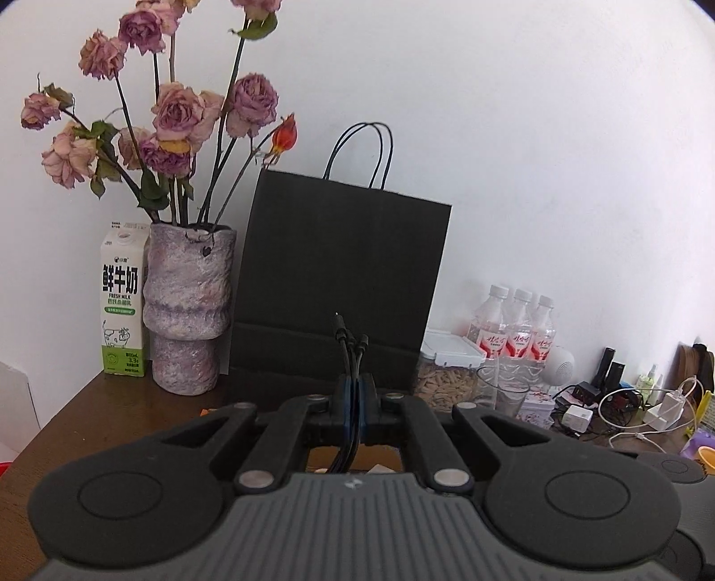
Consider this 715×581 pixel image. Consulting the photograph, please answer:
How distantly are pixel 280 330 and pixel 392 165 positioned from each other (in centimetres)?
30.5

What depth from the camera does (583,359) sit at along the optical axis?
647 mm

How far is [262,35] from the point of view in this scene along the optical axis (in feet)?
0.70

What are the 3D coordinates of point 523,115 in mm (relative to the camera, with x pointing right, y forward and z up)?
(318, 500, 345)

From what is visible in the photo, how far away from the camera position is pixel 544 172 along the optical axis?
1.742 feet

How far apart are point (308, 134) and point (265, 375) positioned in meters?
0.36

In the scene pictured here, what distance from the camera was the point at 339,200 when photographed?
15.95 inches

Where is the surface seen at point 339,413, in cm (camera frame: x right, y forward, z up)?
(-0.5, 10.0, -3.6)

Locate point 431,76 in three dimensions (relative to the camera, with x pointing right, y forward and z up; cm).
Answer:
(13.1, 46.7, 37.9)

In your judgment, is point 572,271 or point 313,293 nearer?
point 313,293

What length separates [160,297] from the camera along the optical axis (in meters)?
0.38

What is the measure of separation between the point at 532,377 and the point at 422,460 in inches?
24.03

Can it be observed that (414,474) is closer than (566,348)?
Yes

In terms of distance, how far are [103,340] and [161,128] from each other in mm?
328

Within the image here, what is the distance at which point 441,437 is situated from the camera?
75 millimetres

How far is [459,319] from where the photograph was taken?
57.4 cm

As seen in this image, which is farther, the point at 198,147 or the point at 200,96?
the point at 198,147

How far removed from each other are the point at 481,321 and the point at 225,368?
0.42 meters

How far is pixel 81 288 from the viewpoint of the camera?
18.34 inches

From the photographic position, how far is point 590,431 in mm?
499

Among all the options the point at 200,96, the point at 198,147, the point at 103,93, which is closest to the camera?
the point at 200,96

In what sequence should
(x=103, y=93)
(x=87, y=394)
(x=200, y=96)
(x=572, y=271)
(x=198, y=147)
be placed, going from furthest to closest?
(x=572, y=271) → (x=103, y=93) → (x=87, y=394) → (x=198, y=147) → (x=200, y=96)

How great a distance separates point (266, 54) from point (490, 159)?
0.42 m
